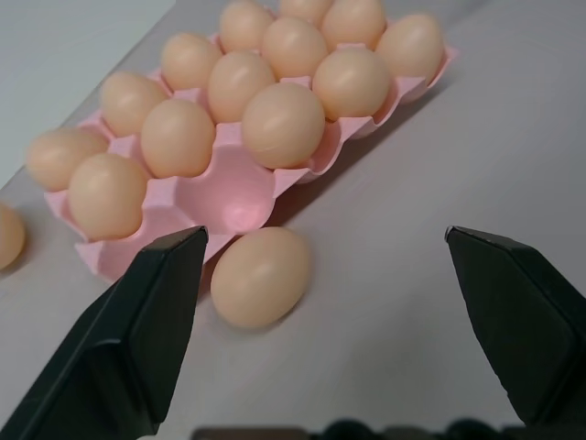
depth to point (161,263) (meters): 0.07
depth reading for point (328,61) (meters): 0.18
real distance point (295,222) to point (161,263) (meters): 0.12
